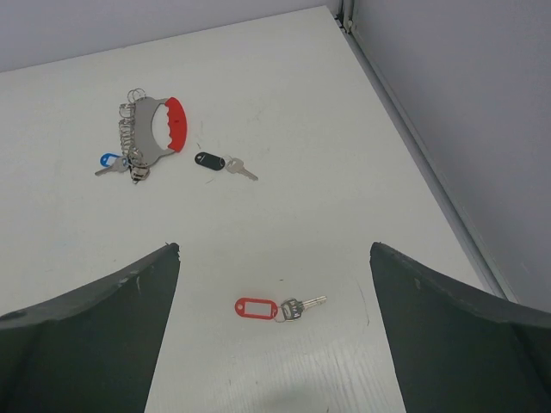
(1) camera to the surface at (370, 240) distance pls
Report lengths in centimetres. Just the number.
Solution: 41.4
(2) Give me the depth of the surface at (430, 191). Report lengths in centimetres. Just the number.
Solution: 43.9
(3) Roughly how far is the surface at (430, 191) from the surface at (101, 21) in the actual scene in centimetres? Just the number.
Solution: 61.9
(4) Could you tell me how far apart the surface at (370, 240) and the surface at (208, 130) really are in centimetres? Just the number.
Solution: 29.3
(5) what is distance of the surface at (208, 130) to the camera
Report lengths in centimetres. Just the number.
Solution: 51.9
